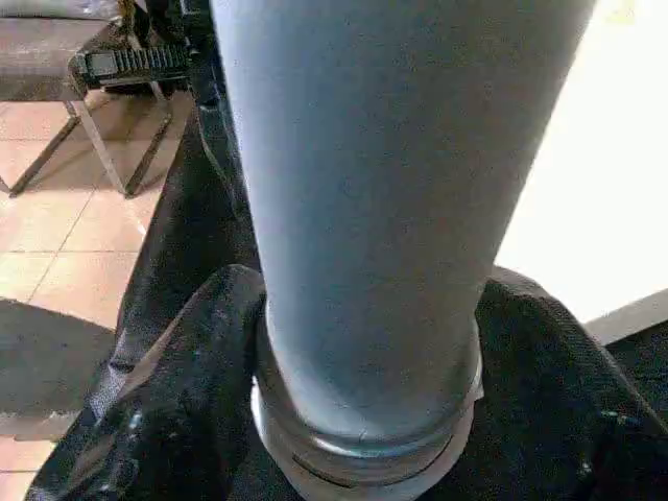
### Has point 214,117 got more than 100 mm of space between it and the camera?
yes

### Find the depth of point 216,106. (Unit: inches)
8.0 in

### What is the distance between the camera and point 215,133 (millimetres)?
201 mm

